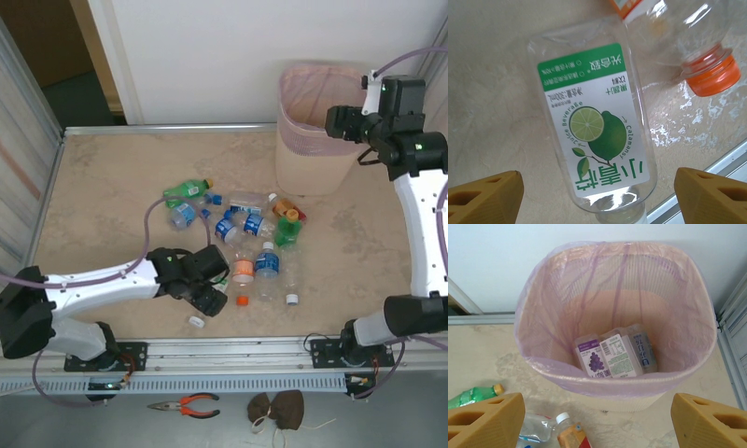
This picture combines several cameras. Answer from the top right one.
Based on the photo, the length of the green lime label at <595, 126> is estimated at 91 mm.
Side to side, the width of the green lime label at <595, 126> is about 51 mm.
